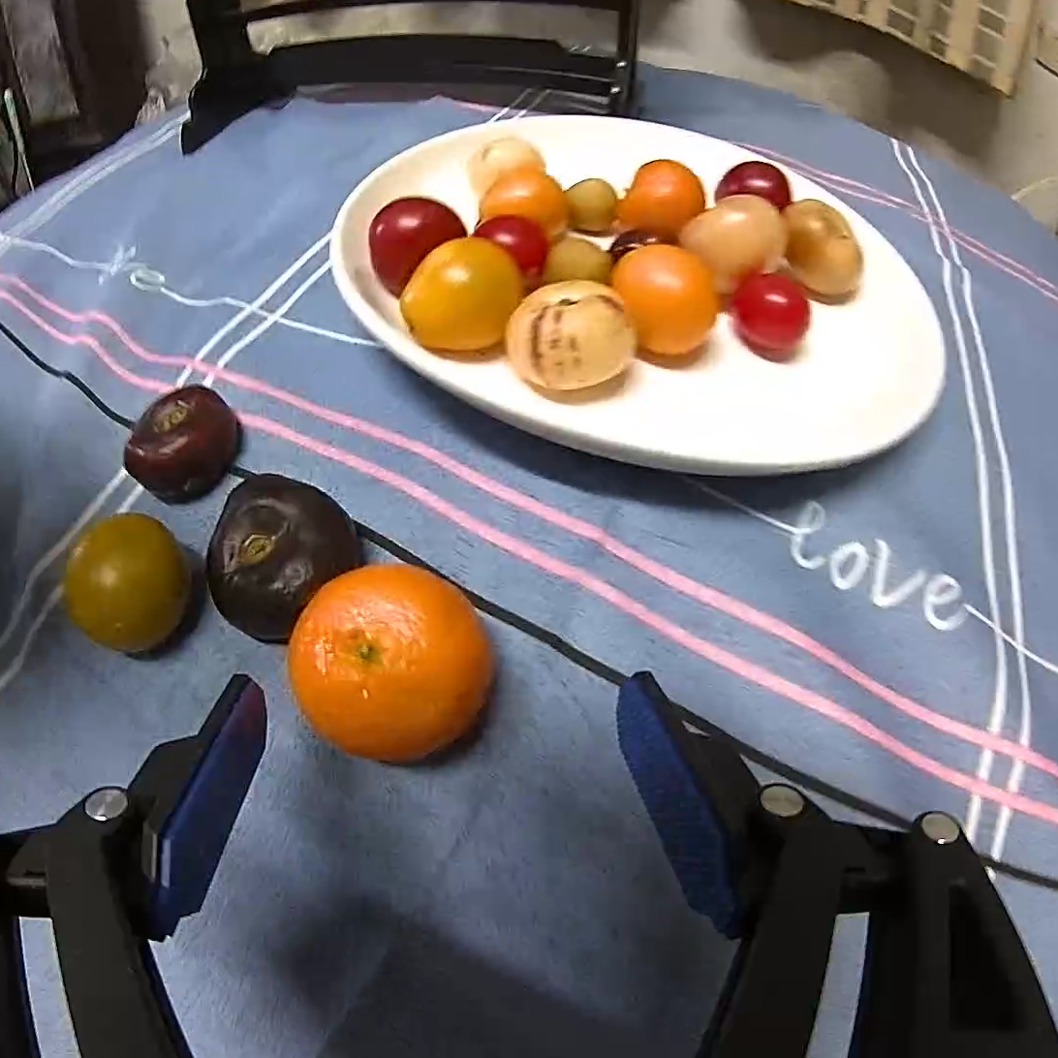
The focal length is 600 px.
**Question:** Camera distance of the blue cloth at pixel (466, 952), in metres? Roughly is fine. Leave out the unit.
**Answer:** 0.11

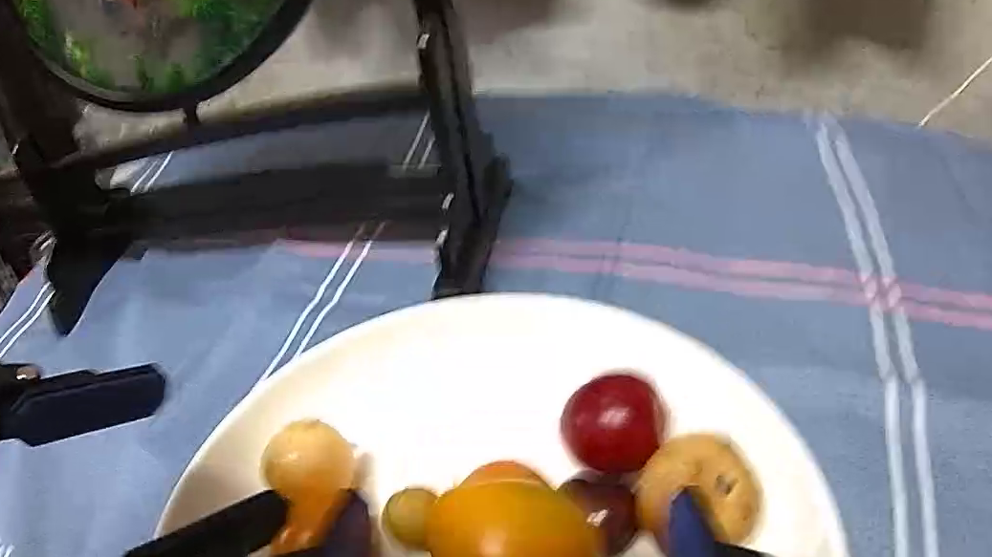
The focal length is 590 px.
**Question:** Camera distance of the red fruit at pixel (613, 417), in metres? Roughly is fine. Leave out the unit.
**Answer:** 0.21

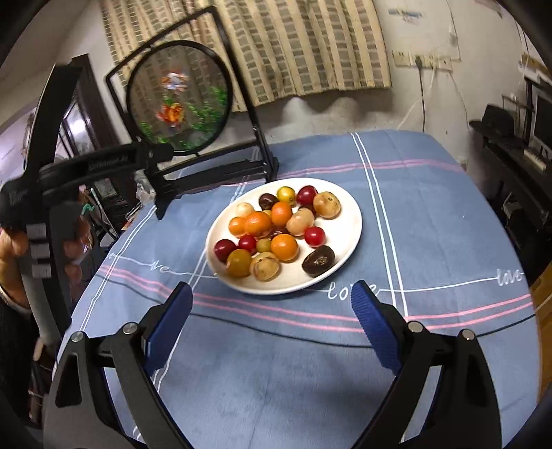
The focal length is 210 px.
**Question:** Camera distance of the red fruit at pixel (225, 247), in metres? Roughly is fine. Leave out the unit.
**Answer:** 0.32

